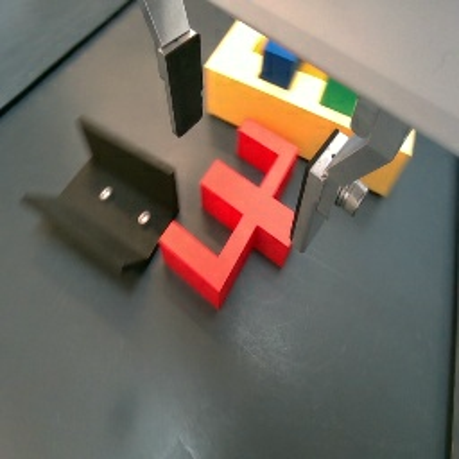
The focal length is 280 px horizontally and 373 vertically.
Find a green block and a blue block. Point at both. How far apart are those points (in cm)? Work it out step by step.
Green block: at (337, 97), depth ≈ 28.9 cm
Blue block: at (280, 65), depth ≈ 29.9 cm
Gap in the image plane ≈ 6.5 cm
Depth gap = 29.9 - 28.9 = 1.0 cm
Total distance = sqrt(gap in the image plane^2 + depth gap^2) = sqrt(6.5^2 + 1.0^2) = 6.6 cm
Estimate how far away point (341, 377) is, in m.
0.235
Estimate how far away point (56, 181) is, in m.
0.317
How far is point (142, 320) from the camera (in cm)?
25.2
